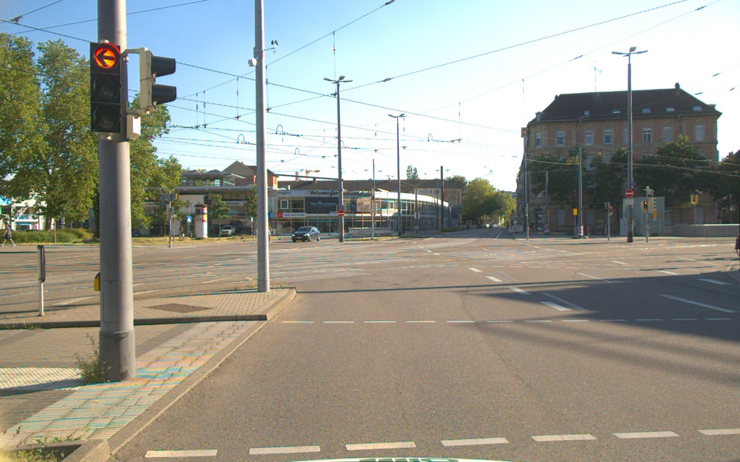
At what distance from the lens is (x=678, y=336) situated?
30.3 feet

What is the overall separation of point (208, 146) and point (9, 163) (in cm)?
4141

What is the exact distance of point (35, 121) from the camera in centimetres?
5825

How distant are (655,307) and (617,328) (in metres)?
3.35

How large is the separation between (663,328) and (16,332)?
10022 millimetres

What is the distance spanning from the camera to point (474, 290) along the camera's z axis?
15.7m

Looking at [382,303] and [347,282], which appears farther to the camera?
[347,282]

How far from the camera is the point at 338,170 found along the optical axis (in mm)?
54917

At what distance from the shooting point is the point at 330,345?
8.13 metres

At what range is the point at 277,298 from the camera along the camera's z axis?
40.6 ft

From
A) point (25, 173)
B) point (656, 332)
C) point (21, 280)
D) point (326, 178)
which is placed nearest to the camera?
point (656, 332)

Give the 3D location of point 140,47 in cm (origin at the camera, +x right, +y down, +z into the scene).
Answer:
(-235, -170, 619)

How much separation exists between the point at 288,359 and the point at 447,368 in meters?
1.85

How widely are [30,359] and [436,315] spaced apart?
6.47m

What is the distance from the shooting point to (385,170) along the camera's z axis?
165ft

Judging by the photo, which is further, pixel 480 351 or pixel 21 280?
pixel 21 280

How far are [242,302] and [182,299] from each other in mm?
1359

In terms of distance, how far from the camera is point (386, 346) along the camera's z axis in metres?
8.13

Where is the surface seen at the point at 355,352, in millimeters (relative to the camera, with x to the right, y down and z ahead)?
(-261, 1513, 7868)

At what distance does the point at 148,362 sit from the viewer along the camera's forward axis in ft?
22.8

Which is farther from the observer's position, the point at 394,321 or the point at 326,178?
the point at 326,178

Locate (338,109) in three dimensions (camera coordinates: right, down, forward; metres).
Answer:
(-3.35, -9.94, 55.01)

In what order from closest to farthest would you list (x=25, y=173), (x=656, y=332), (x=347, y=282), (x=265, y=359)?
(x=265, y=359)
(x=656, y=332)
(x=347, y=282)
(x=25, y=173)
